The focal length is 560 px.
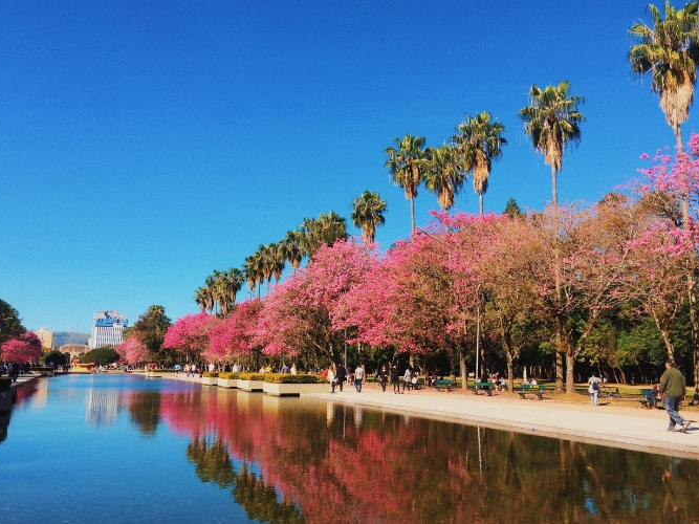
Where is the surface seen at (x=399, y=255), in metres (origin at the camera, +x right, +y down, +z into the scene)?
(3.61, -0.49, 40.05)

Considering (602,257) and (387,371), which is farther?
(387,371)

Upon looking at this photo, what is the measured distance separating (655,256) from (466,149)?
1681cm

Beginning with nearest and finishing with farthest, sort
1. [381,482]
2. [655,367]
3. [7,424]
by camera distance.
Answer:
[381,482]
[7,424]
[655,367]

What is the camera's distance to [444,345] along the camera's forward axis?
39637mm

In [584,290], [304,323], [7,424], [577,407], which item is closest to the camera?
[7,424]

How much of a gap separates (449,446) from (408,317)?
24.4m

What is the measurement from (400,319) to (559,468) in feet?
89.2

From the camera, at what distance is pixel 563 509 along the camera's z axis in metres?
7.89

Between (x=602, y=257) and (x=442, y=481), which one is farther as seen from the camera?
(x=602, y=257)

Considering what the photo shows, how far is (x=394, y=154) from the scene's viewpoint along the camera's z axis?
47.8 m

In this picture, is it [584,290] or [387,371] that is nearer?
[584,290]

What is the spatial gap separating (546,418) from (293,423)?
8886mm

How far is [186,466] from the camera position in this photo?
11017 millimetres

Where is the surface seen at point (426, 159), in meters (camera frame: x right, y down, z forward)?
(6.18, -8.25, 45.01)

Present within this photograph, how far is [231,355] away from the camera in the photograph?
70294mm

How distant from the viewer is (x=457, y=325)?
116 feet

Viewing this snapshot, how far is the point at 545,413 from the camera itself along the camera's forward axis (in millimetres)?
22135

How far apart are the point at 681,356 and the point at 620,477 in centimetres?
5177

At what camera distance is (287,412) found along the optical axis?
23086 mm

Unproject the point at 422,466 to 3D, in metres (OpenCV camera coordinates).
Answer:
(1.46, 4.07, 11.07)

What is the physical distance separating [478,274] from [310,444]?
21.3 meters

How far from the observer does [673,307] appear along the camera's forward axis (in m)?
29.9
